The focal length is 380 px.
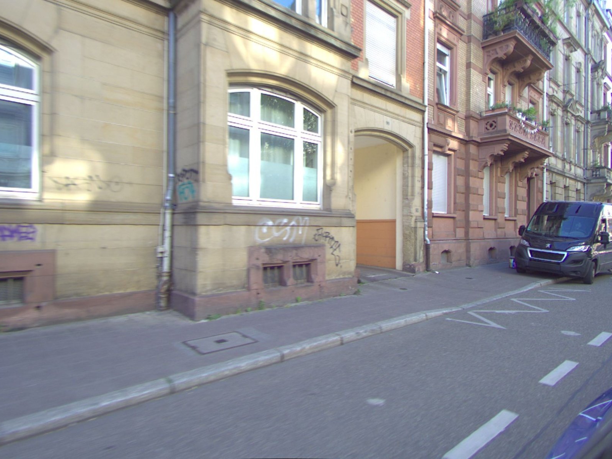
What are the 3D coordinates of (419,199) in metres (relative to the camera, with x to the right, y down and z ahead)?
(3.55, -0.91, 12.16)

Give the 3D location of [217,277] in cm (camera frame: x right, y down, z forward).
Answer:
(-142, 73, 597)

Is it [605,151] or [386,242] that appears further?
[605,151]

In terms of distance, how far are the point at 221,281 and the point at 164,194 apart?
1.82 meters

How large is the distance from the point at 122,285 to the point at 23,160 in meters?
2.26

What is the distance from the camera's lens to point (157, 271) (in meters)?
6.30

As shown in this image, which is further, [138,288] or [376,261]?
[376,261]

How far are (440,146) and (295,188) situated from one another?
767 centimetres

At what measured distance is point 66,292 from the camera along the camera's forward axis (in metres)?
5.37

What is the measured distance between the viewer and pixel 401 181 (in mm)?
12375

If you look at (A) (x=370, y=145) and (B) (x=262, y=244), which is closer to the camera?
(B) (x=262, y=244)

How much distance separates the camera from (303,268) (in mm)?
7446

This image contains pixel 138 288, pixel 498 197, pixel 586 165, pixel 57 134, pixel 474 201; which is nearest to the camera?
pixel 57 134

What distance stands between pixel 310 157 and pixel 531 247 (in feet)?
26.9

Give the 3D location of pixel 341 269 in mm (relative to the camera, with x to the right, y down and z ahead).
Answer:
(741, 816, 8020)

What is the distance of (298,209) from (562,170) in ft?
68.8

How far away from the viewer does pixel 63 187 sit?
17.7 ft

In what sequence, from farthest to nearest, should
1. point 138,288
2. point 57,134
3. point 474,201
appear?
point 474,201
point 138,288
point 57,134

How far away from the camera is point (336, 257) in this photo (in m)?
7.89

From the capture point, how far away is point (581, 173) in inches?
968

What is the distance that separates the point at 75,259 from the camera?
5446mm

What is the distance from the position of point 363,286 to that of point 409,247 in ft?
11.7

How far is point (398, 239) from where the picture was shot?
40.8 feet
